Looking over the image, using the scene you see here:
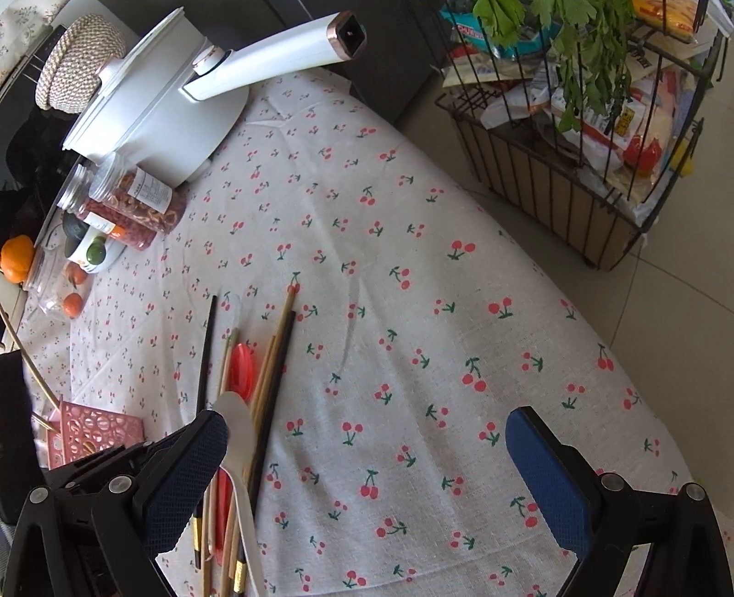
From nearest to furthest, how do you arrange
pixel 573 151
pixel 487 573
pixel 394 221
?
pixel 487 573, pixel 394 221, pixel 573 151

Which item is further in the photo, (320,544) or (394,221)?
(394,221)

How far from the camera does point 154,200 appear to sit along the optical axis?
0.330 meters

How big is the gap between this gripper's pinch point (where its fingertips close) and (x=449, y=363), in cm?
7.2

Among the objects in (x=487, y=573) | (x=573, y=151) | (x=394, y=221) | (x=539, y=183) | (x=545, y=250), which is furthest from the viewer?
(x=545, y=250)

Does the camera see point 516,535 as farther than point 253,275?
No

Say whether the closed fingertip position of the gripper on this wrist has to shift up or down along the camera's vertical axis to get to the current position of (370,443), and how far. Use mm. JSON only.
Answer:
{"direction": "down", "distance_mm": 44}

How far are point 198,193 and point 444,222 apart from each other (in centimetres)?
31.6

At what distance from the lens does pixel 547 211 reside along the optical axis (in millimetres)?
406

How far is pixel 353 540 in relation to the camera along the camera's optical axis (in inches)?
6.80

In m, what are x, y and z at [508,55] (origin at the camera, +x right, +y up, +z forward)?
(0.120, 0.218, 0.214)

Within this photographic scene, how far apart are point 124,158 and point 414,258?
34.7 cm

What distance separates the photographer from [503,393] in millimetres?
167

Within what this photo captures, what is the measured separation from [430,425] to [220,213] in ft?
0.979

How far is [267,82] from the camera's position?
0.393m

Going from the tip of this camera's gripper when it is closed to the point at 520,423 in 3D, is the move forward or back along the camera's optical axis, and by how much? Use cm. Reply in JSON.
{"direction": "back", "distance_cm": 3.3}

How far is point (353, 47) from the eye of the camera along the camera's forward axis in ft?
0.666

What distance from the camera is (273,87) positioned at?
1.249ft

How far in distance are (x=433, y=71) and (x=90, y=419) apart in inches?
36.24

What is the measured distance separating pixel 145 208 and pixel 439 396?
1.232ft

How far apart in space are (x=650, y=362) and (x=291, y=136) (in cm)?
57.8

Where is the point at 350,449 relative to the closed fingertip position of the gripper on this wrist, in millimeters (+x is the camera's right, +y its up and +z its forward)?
(-12, -50, 67)

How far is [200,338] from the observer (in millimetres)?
288

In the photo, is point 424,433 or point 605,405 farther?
point 424,433

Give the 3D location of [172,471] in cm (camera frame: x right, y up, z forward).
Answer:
(-5.3, -4.4, 7.3)

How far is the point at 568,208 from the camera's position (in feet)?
1.138

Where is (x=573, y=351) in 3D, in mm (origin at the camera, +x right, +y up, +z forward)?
(111, -23, 159)
